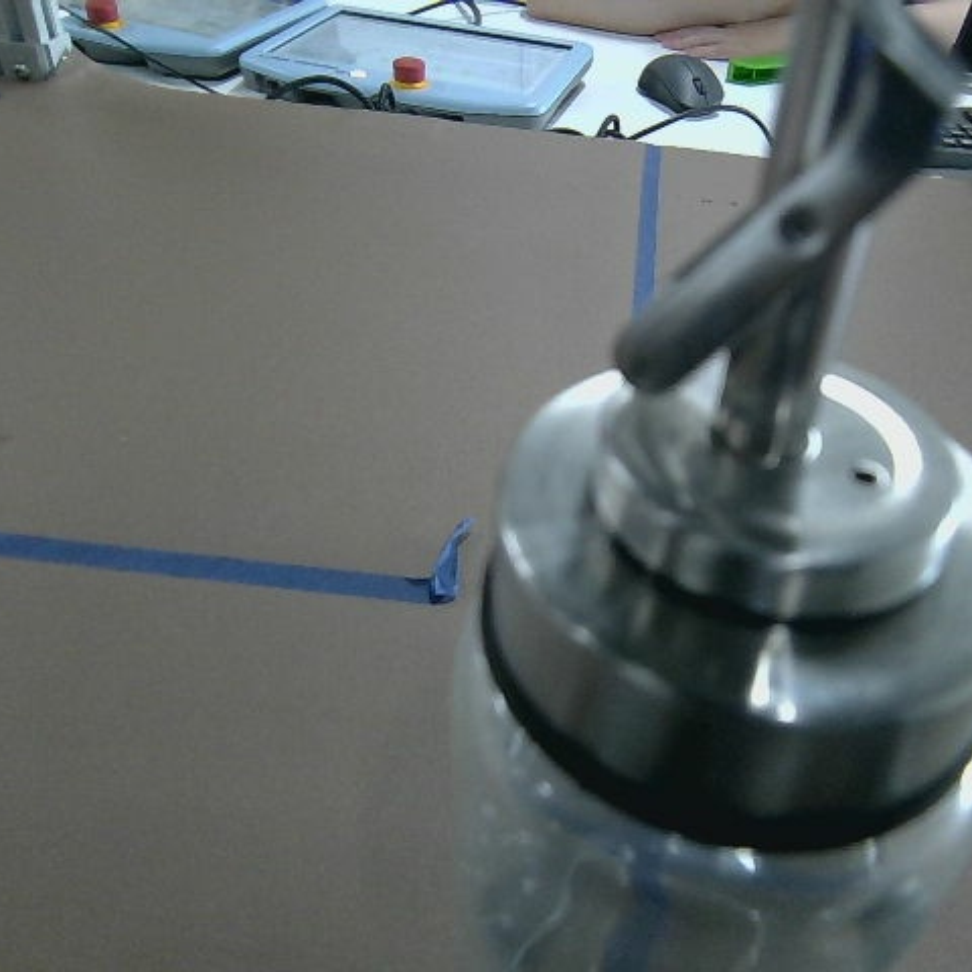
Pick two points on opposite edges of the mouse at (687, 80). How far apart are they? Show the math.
True span ≈ 8.0 cm
Edge pixels: (638, 89), (716, 76)
Span in pixels = sqrt((716 - 638)^2 + (89 - 76)^2) = 79 px
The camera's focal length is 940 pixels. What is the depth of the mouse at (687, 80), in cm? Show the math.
Distance = focal length * true span / span in pixels = 940 * 8.0 / 79 = 95.2 cm
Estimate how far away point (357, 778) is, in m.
0.245
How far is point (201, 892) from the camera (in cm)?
21.9
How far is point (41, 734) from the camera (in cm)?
24.6
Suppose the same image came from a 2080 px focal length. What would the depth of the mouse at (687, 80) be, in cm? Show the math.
Distance = focal length * true span / span in pixels = 2080 * 8.0 / 79 = 210.6 cm
